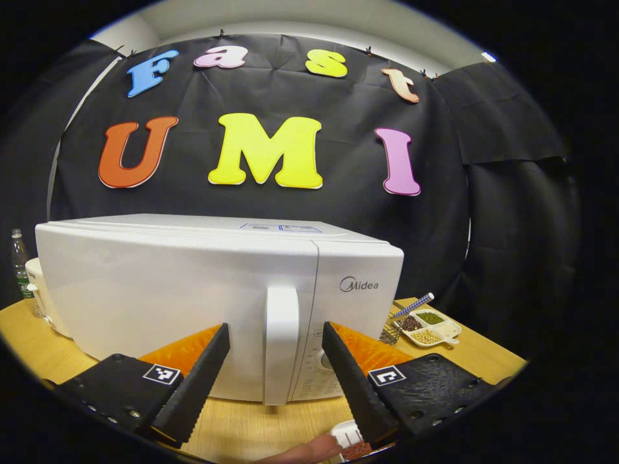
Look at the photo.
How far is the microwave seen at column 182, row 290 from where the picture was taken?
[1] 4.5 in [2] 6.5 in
1
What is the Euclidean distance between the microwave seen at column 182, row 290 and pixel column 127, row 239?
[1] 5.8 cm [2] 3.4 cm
1
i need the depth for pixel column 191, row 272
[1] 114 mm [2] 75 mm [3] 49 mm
1
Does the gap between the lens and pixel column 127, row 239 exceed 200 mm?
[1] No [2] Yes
1
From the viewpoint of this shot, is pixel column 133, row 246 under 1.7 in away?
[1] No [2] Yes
1
